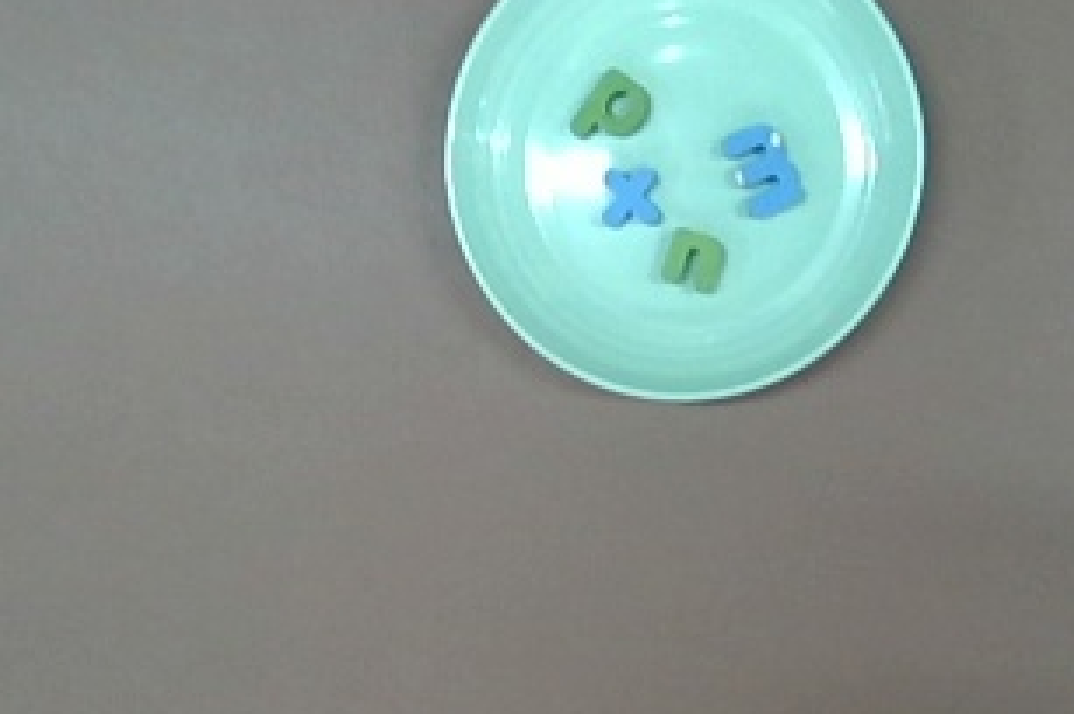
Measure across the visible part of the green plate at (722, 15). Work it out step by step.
Real size ≈ 19.9 cm
Edge pixels: (446, 154), (921, 154)
Size in pixels = 921 − 446 = 475 px
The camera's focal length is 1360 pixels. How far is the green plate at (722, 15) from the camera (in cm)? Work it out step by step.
Distance from the camera = focal length × real size / size in pixels = 1360 × 19.9 / 475 = 57.0 cm
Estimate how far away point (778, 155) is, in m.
0.579
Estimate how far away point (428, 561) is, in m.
0.626
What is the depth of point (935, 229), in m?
0.589
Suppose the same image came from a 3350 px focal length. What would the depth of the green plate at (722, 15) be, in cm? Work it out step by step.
Distance from the camera = focal length × real size / size in pixels = 3350 × 19.9 / 475 = 140.3 cm
